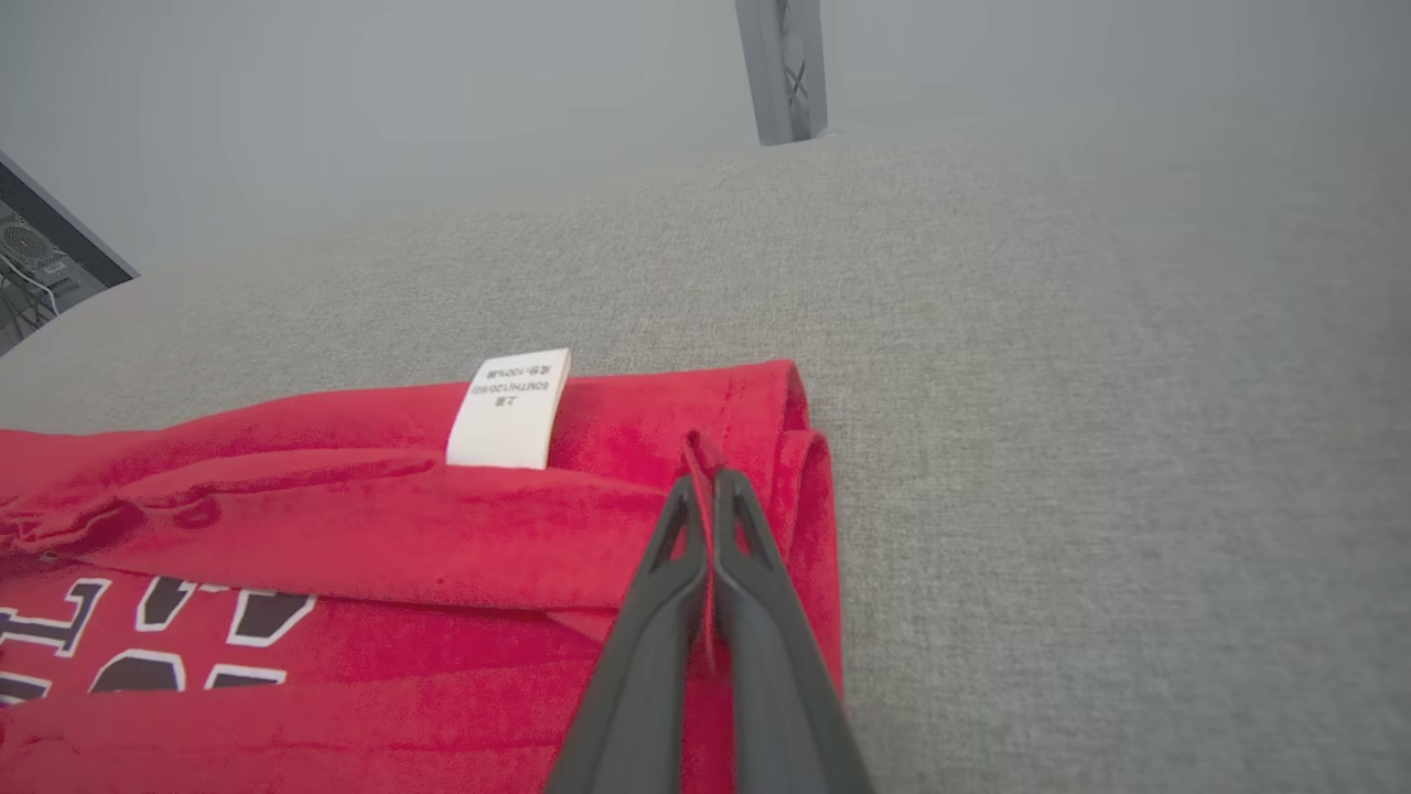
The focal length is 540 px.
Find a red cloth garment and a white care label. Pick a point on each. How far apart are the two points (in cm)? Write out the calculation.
Red cloth garment: at (345, 597), depth: about 13.9 cm
White care label: at (502, 428), depth: about 13.1 cm
Offset in the image plane: about 6.2 cm
Depth offset = 13.9 - 13.1 = 0.8 cm
Total distance = sqrt(offset in the image plane^2 + depth offset^2) = sqrt(6.2^2 + 0.8^2) = 6.3 cm
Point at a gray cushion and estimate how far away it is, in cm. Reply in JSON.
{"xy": [1080, 299], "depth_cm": 15.9}
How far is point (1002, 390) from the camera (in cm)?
14.5
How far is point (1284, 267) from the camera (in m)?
0.15
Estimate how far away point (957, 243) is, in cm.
18.9
